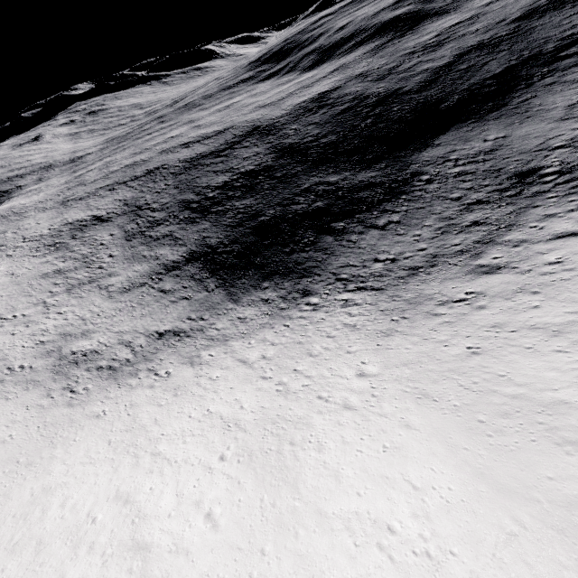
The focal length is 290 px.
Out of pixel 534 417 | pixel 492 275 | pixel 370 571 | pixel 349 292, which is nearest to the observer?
pixel 370 571

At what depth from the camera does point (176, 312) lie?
36.6 meters

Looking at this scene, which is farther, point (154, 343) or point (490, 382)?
point (154, 343)

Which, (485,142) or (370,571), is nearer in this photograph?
(370,571)

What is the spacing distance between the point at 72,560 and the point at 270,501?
34.3 ft

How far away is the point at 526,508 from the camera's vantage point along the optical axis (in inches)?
435

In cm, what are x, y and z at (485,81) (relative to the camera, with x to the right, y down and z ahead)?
(3059, -3227, 4500)

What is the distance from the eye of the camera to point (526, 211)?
88.6ft

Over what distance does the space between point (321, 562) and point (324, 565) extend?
17cm

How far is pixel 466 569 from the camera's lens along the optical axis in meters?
9.92

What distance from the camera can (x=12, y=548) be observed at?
52.7ft

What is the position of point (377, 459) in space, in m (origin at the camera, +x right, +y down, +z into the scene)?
(4.55, 8.79, 14.93)

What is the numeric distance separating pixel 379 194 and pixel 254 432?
34238mm

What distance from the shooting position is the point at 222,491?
15.8 m

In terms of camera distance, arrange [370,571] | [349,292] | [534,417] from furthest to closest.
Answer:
[349,292] → [534,417] → [370,571]

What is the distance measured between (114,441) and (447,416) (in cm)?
2401

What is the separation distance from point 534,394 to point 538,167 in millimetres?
26752

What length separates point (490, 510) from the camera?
37.1ft

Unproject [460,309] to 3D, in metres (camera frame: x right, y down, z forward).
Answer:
(13.57, 1.61, 22.92)

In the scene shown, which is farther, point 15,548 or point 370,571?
point 15,548

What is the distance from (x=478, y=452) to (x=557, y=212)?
23.4 meters

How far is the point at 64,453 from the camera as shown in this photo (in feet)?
73.6

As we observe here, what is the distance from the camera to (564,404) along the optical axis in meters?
14.2
